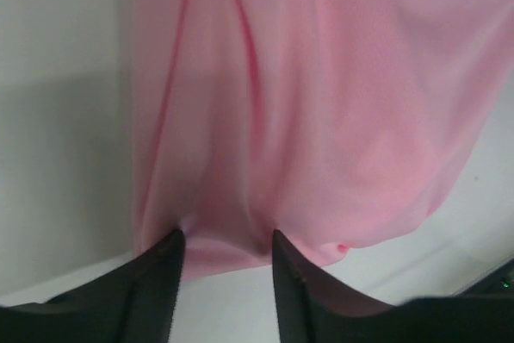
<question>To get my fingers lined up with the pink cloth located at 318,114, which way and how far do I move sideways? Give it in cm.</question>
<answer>right by 4.1</answer>
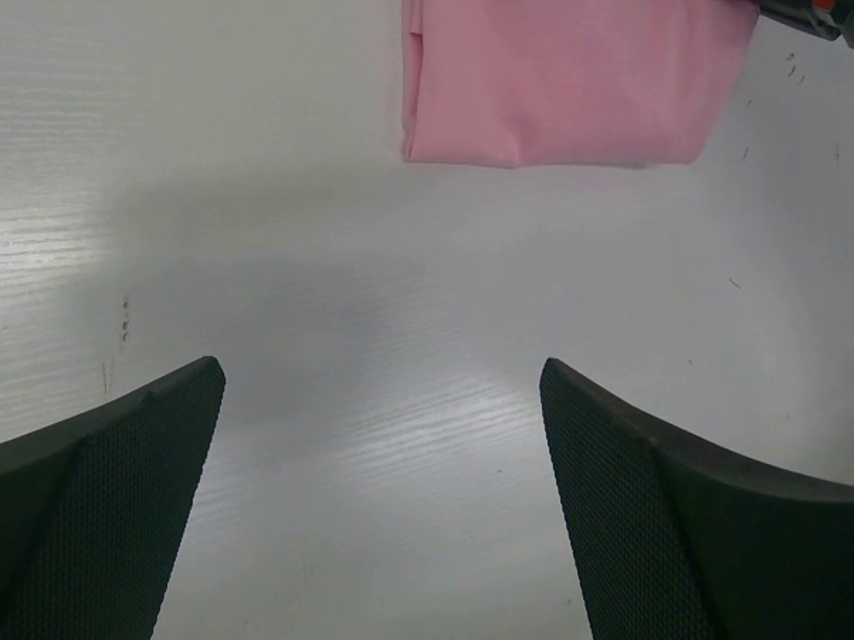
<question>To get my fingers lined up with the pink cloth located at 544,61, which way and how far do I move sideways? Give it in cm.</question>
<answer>right by 7.9</answer>
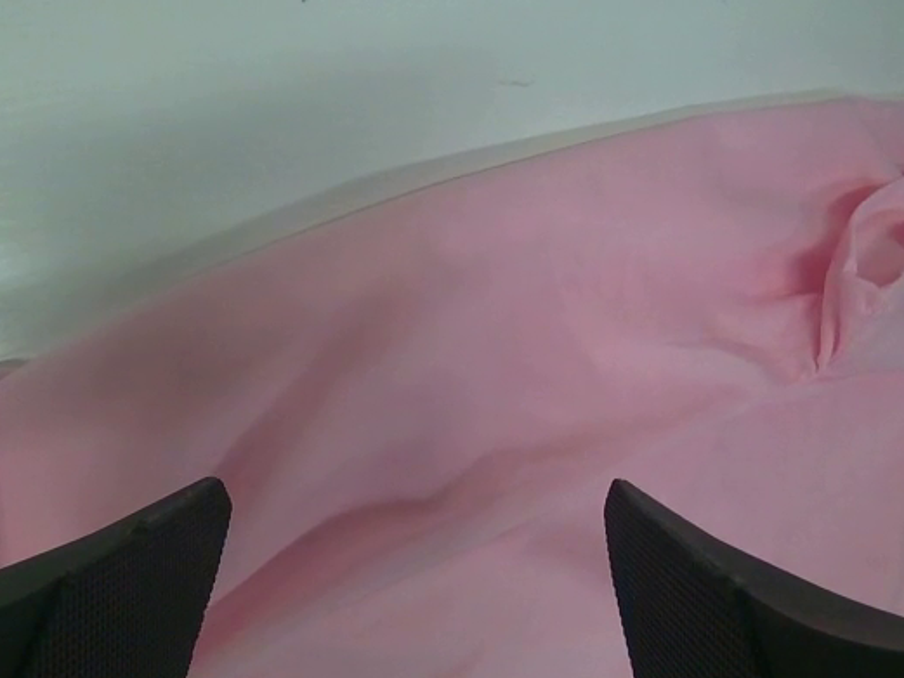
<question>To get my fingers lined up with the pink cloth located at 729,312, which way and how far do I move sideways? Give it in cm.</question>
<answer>right by 13.4</answer>
